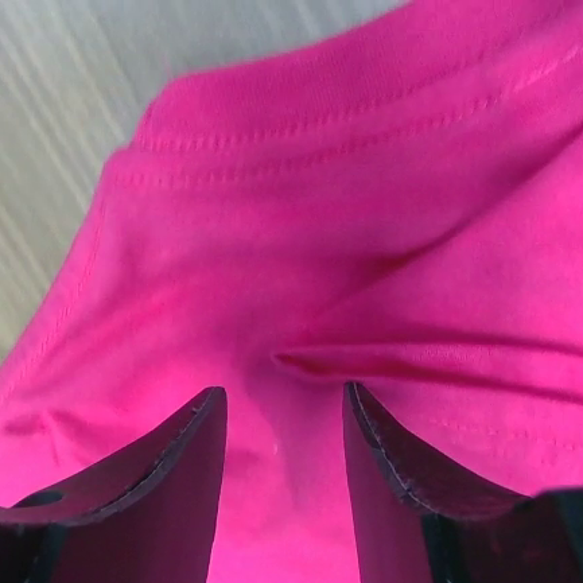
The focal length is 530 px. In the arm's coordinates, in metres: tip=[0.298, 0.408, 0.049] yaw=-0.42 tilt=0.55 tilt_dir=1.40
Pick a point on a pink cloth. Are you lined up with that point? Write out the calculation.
Pink cloth: at (455, 205)
Where the gripper would land: (291, 373)
Error right in the image ≈ 0.044 m
Error up in the image ≈ 0.051 m
Image right, in the arm's axes = (cos(yaw), sin(yaw)) = (cos(-0.42), sin(-0.42)) = (0.913, -0.408)
Image up, in the arm's axes = (-sin(yaw), cos(yaw)) = (0.408, 0.913)
Move = error right × image right + error up × image up = 0.044 × (0.913, -0.408) + 0.051 × (0.408, 0.913) = (0.061, 0.029) m
Target = tip + move = (0.298, 0.408) + (0.061, 0.029) = (0.359, 0.437) m
Length of the move = √(0.061² + 0.029²) = 0.068 m
Lined up (within 0.02 m)? 0.068 ≥ 0.02, so no
